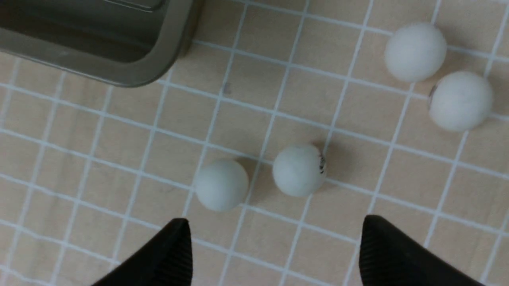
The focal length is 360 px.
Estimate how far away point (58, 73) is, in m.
0.320
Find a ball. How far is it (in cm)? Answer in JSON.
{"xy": [416, 48], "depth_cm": 23.8}
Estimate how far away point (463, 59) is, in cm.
26.8
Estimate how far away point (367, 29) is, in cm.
27.8
